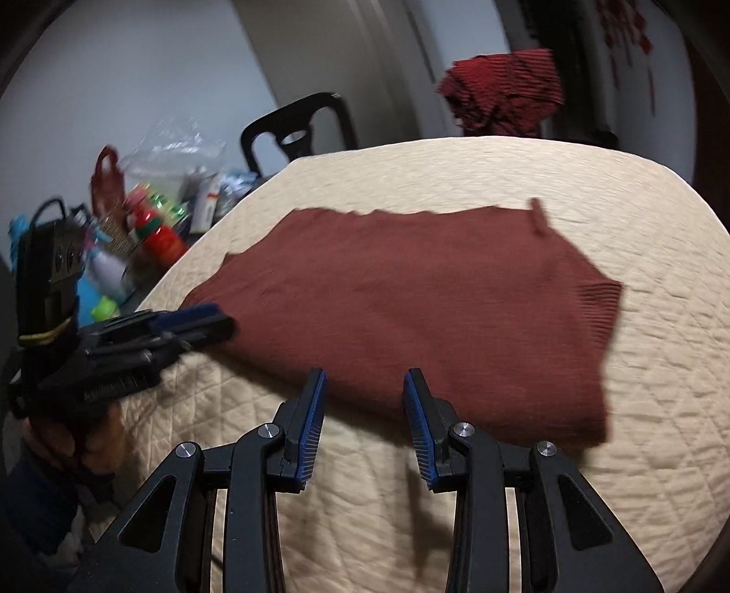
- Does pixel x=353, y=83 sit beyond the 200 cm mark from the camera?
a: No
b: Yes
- a: No
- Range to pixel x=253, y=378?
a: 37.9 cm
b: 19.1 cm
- b: 19.1 cm
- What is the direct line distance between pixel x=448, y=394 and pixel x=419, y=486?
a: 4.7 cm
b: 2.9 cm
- a: 4.7 cm
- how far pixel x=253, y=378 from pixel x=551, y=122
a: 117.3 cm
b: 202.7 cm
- a: 117.3 cm
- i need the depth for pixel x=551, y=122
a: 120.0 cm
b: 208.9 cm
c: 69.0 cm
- c: 69.0 cm
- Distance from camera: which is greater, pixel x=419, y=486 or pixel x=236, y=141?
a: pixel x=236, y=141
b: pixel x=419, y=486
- a: pixel x=236, y=141
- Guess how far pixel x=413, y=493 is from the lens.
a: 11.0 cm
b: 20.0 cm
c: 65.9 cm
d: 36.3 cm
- a: 11.0 cm
